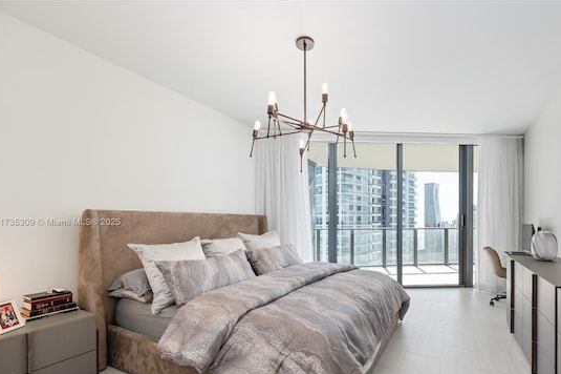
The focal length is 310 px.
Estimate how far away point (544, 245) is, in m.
2.965
